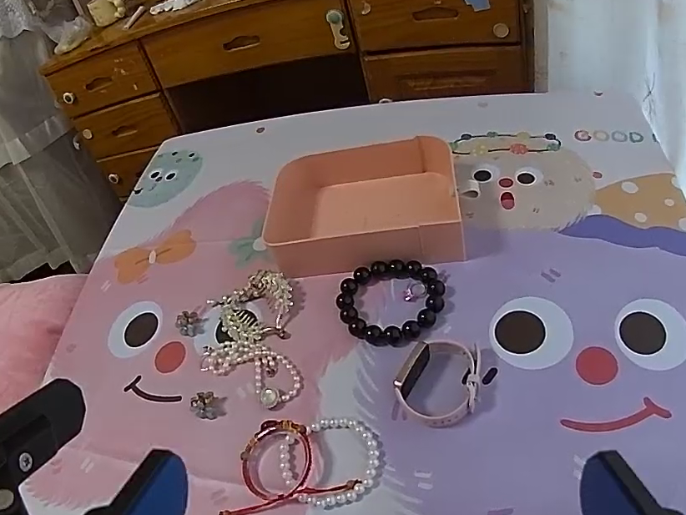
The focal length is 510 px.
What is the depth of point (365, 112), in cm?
62.2
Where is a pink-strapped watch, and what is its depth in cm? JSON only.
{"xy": [416, 362], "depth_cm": 38.0}
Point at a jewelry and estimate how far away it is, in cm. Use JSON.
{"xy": [380, 335], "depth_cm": 40.3}
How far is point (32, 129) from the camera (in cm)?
111.1
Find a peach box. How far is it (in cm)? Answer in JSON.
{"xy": [351, 208], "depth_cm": 51.0}
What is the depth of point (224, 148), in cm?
63.3
